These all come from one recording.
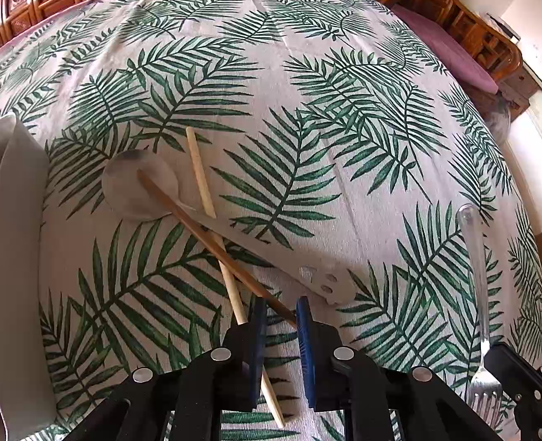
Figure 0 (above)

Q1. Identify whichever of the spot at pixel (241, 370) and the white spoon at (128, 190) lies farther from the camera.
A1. white spoon at (128, 190)

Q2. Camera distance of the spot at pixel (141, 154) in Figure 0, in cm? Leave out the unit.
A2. 15.4

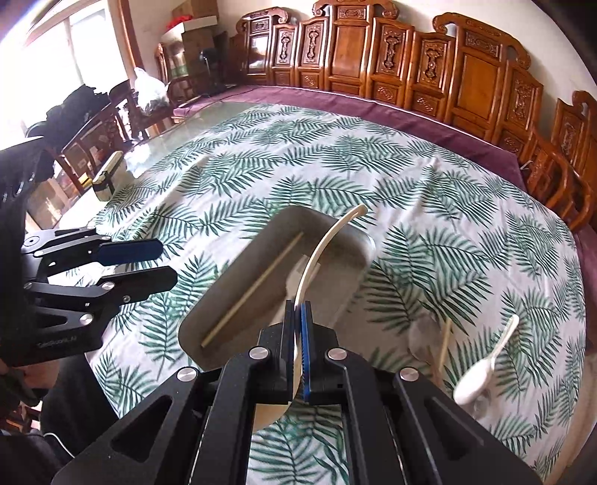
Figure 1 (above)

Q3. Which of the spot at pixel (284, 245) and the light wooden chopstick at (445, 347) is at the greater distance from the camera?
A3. spot at pixel (284, 245)

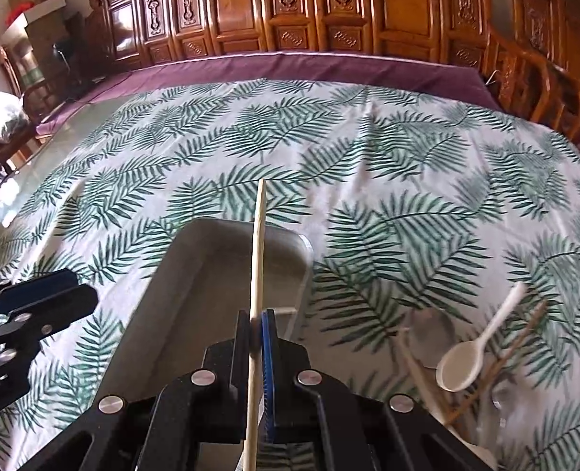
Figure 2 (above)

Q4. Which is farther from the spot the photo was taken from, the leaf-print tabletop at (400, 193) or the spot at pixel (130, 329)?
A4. leaf-print tabletop at (400, 193)

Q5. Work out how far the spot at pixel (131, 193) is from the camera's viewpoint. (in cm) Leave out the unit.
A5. 37.8

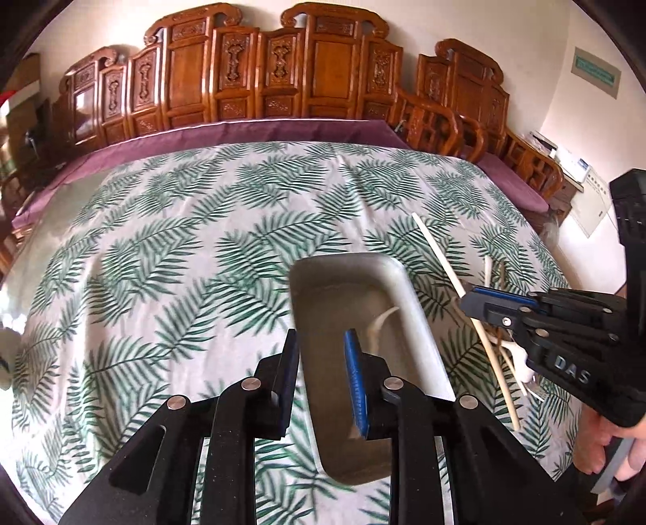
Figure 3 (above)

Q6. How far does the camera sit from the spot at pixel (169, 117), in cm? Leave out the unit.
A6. 87.4

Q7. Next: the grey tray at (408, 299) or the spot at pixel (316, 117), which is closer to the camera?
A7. grey tray at (408, 299)

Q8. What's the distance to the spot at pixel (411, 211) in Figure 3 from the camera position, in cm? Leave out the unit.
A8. 41.2

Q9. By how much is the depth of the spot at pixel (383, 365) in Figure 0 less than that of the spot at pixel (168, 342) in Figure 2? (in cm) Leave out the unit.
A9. 11.1

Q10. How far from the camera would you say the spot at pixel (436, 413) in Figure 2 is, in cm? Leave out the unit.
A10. 18.0

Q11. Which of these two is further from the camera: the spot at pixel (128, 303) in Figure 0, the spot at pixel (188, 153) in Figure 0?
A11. spot at pixel (188, 153) in Figure 0

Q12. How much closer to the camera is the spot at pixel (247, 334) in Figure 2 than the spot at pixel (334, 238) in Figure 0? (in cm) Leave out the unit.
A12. 4.9

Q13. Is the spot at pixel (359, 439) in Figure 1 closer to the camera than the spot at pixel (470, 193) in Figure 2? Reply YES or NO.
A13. YES

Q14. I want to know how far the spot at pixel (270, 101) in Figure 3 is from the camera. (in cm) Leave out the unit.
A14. 94.3

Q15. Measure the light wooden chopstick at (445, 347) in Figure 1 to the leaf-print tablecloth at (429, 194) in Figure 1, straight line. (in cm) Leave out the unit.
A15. 26.6

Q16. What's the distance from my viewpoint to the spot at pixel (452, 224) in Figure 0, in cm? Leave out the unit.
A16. 17.4

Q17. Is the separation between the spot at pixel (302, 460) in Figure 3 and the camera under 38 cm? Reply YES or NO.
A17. YES

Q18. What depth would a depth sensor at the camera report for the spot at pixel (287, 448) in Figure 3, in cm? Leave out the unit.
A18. 18.1

